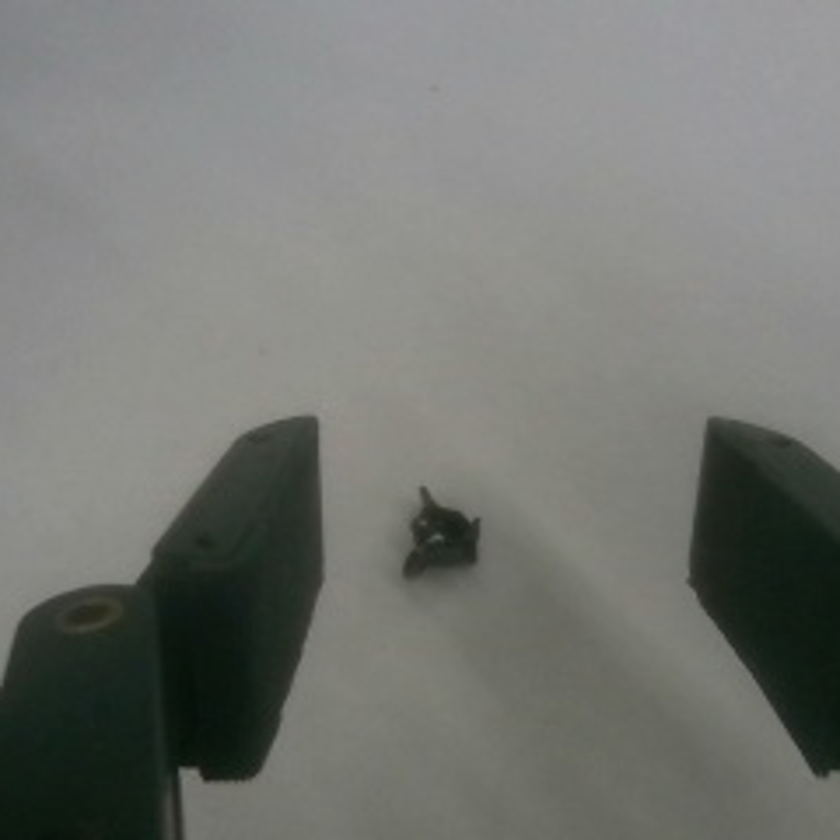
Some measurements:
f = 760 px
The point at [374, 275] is 0.0 cm above the table.
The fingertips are 3.4 cm off the table.
